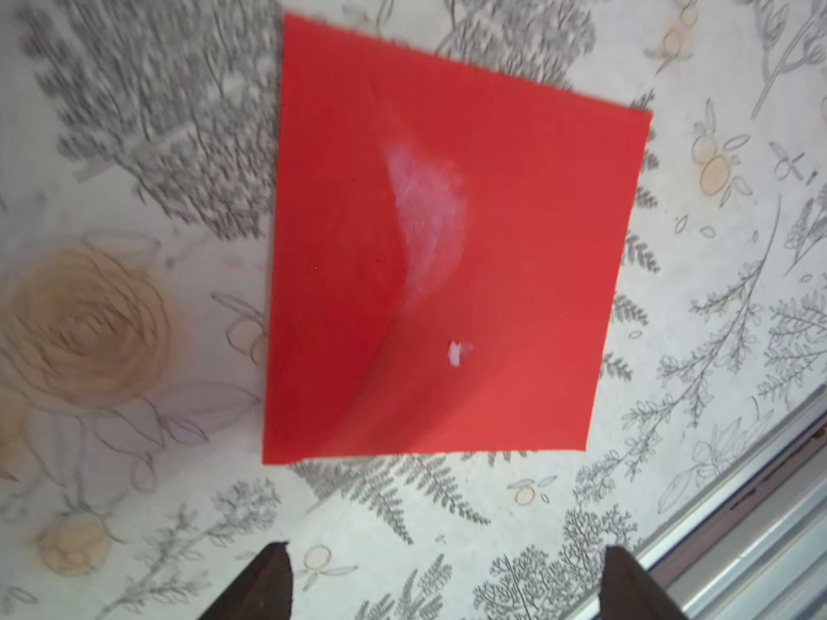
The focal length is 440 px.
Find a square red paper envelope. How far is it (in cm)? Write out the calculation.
Position in the image: (456, 178)
Endpoints: (275, 239), (620, 256)
Size in pixels = sqrt((620 - 275)^2 + (256 - 239)^2) = 345 px
Physical size ≈ 10.5 cm
Depth = focal length * physical size / size in pixels = 440 * 10.5 / 345 = 13.4 cm
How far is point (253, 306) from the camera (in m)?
0.117
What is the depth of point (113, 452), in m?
0.115
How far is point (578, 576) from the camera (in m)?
0.172
